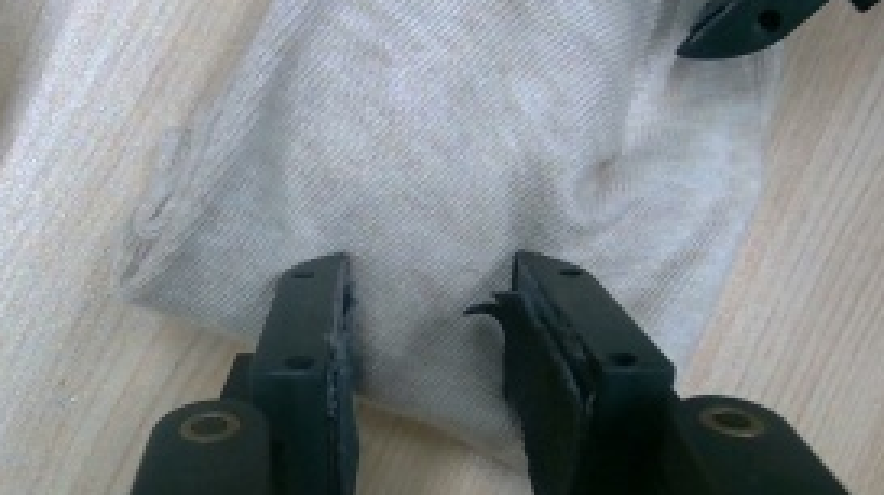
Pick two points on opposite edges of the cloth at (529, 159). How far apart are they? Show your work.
Actual size ~ 8.8 cm
Edge pixels: (252, 39), (736, 249)
Size in pixels = sqrt((736 - 252)**2 + (249 - 39)**2) = 528 px
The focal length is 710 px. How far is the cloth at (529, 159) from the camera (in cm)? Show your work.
Depth = focal length * actual size / size in pixels = 710 * 8.8 / 528 = 11.8 cm
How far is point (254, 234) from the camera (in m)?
0.098
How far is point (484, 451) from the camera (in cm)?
11.7
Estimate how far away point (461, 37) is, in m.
0.107
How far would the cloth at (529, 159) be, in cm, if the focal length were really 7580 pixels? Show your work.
Depth = focal length * actual size / size in pixels = 7580 * 8.8 / 528 = 126.3 cm
